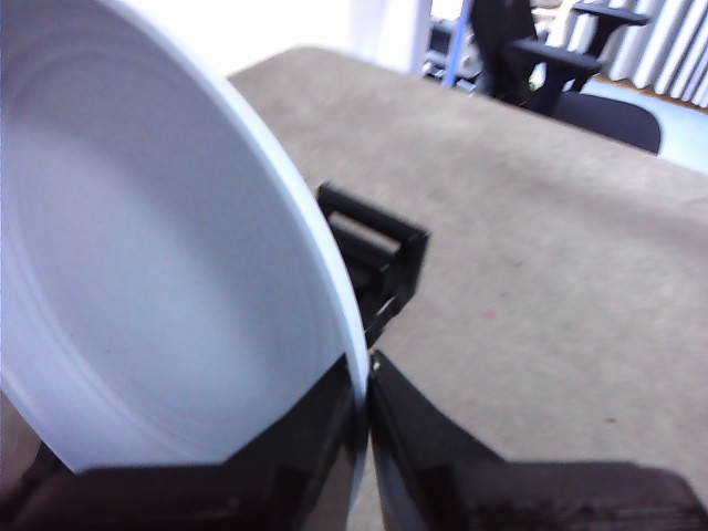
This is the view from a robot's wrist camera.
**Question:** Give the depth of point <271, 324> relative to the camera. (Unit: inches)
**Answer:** around 5.9 in

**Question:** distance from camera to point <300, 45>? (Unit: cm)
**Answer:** around 93.7 cm

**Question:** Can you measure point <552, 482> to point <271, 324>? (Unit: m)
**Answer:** around 0.106 m

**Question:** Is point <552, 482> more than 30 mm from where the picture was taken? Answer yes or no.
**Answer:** yes

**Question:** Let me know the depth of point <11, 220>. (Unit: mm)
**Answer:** around 178 mm

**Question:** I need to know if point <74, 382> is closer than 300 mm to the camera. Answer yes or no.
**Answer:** yes

